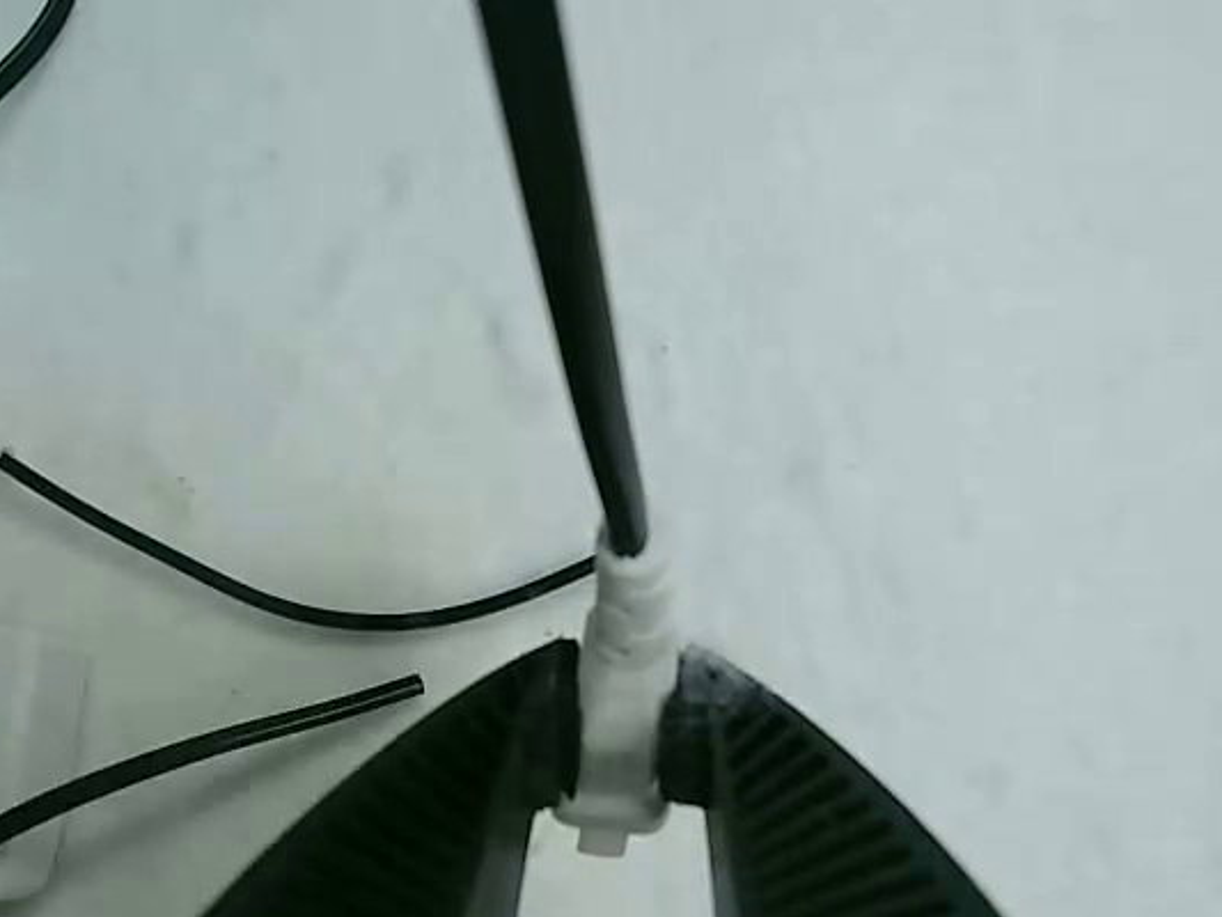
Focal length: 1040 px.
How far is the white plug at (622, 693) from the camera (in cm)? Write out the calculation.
True size ≈ 1.0 cm
Endpoints: (581, 688), (665, 699)
Apparent size = √((665 - 581)² + (699 - 688)²) = 85 px
Distance from the camera = focal length · true size / apparent size = 1040 · 1.0 / 85 = 12.2 cm
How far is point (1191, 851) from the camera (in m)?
0.20
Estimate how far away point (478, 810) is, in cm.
10.3
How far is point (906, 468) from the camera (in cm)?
21.4
